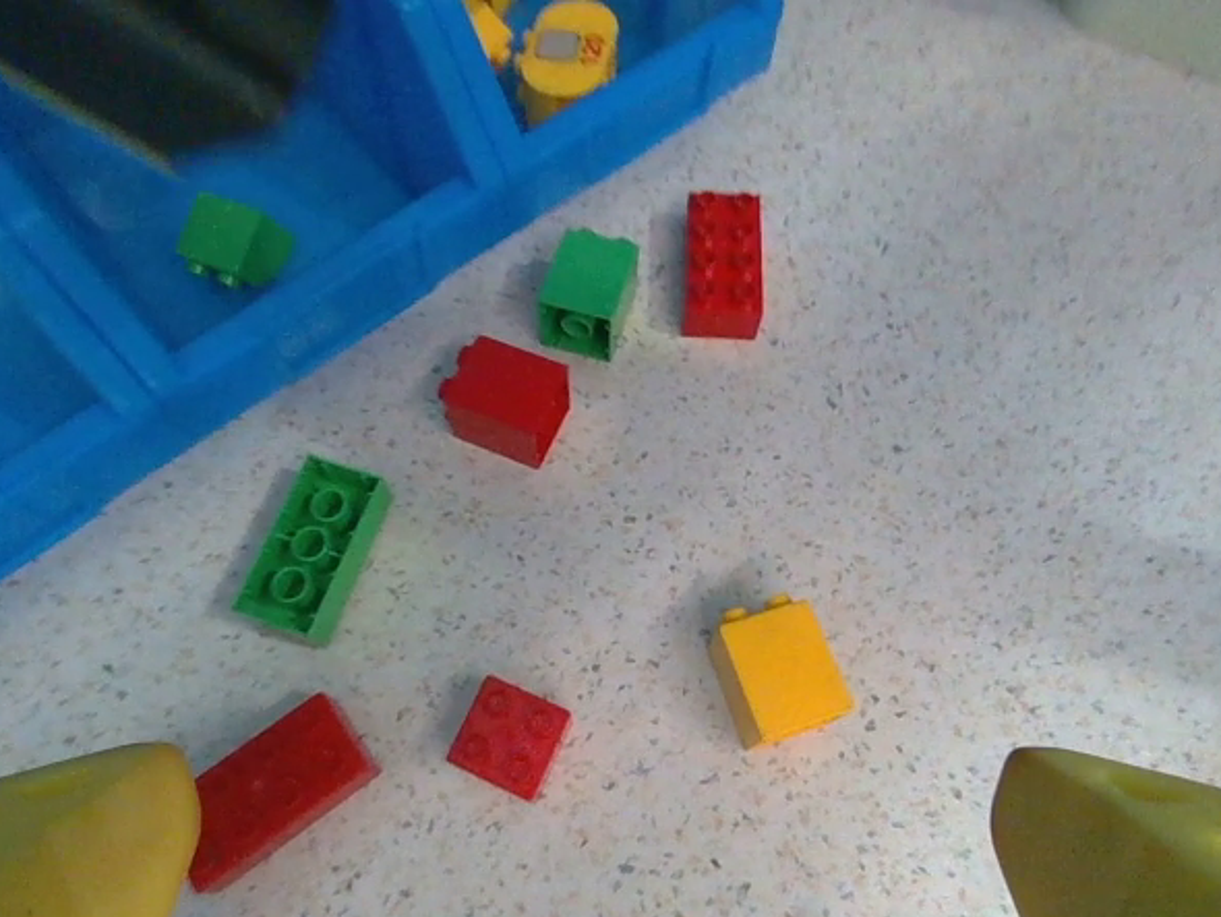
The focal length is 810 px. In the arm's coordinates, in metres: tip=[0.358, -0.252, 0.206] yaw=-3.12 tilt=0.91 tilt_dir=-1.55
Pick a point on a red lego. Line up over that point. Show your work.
Red lego: at (309, 760)
Where the gripper would land: (593, 846)
Error right in the picture ≈ -0.093 m
Error up in the picture ≈ 0.024 m
Picture right, in the arm's axes = (cos(yaw), sin(yaw)) = (cos(-3.12), sin(-3.12)) = (-1.000, -0.022)
Picture up, in the arm's axes = (-sin(yaw), cos(yaw)) = (0.022, -1.000)
Move = error right × picture right + error up × picture up = -0.093 × (-1.000, -0.022) + 0.024 × (0.022, -1.000) = (0.094, -0.022) m
Goal = tip + move = (0.358, -0.252) + (0.094, -0.022) = (0.452, -0.274) m
Length of the move = √(0.094² + (-0.022)²) = 0.097 m
Lined up before the move (within 0.02 m)? 0.097 ≥ 0.02, so no
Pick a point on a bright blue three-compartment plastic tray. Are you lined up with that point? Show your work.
Bright blue three-compartment plastic tray: at (77, 361)
Where the gripper would land: (593, 846)
Error right in the picture ≈ -0.166 m
Error up in the picture ≈ 0.140 m
Picture right, in the arm's axes = (cos(yaw), sin(yaw)) = (cos(-3.12), sin(-3.12)) = (-1.000, -0.022)
Picture up, in the arm's axes = (-sin(yaw), cos(yaw)) = (0.022, -1.000)
Move = error right × picture right + error up × picture up = -0.166 × (-1.000, -0.022) + 0.140 × (0.022, -1.000) = (0.169, -0.136) m
Goal = tip + move = (0.358, -0.252) + (0.169, -0.136) = (0.527, -0.388) m
Length of the move = √(0.169² + (-0.136)²) = 0.217 m
Lined up (within 0.02 m)? 0.217 ≥ 0.02, so no
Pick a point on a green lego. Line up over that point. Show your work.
Green lego: at (299, 584)
Where the gripper would land: (593, 846)
Error right in the picture ≈ -0.107 m
Error up in the picture ≈ 0.086 m
Picture right, in the arm's axes = (cos(yaw), sin(yaw)) = (cos(-3.12), sin(-3.12)) = (-1.000, -0.022)
Picture up, in the arm's axes = (-sin(yaw), cos(yaw)) = (0.022, -1.000)
Move = error right × picture right + error up × picture up = -0.107 × (-1.000, -0.022) + 0.086 × (0.022, -1.000) = (0.109, -0.084) m
Goal = tip + move = (0.358, -0.252) + (0.109, -0.084) = (0.467, -0.336) m
Length of the move = √(0.109² + (-0.084)²) = 0.138 m
Lined up before the move (within 0.02 m)? 0.138 ≥ 0.02, so no
